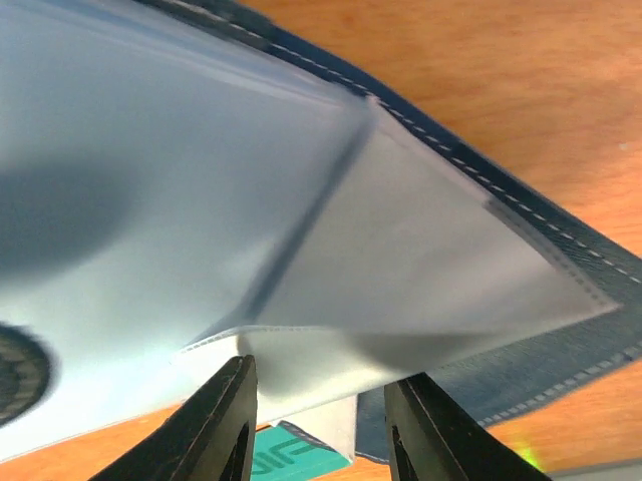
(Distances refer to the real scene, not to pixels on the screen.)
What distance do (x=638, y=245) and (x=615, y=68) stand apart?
0.06 meters

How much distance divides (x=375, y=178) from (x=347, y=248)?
0.02m

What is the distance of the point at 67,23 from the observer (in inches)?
2.74

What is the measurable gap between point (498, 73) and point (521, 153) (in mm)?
22

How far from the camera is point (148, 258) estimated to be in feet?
0.33

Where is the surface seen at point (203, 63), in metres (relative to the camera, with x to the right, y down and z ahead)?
(-0.022, -0.033, 0.075)

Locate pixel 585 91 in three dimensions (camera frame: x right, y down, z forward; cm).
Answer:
(5.9, -3.2, 8.7)

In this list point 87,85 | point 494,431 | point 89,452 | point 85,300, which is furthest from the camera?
point 494,431

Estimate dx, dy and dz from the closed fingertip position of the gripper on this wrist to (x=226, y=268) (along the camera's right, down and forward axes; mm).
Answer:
(-24, -26, 7)

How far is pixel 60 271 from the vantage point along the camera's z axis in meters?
0.10

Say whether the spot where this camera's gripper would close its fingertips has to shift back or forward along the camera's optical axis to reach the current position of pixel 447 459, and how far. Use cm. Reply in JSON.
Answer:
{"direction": "back", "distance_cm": 3.9}

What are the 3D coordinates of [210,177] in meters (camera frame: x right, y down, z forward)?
(-0.024, -0.013, 0.087)

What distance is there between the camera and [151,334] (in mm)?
114

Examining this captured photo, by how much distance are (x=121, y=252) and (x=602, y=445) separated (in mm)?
249

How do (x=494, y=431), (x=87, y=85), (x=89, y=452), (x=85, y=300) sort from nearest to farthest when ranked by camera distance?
1. (x=87, y=85)
2. (x=85, y=300)
3. (x=89, y=452)
4. (x=494, y=431)

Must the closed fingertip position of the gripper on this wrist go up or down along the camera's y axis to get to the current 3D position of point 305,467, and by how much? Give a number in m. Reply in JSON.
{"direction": "down", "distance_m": 0.074}

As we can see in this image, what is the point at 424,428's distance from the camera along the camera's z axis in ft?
0.22

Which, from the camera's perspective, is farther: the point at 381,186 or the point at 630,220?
the point at 630,220

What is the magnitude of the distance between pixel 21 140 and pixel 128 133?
2.2cm

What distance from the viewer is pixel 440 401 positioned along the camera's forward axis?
0.07 metres

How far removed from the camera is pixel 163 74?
7.5 cm

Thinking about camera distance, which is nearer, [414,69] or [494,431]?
[414,69]

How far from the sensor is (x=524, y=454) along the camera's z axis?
20.2 cm

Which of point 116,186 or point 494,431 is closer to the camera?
point 116,186

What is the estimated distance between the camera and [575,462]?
0.22m

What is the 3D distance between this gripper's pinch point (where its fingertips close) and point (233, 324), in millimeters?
32
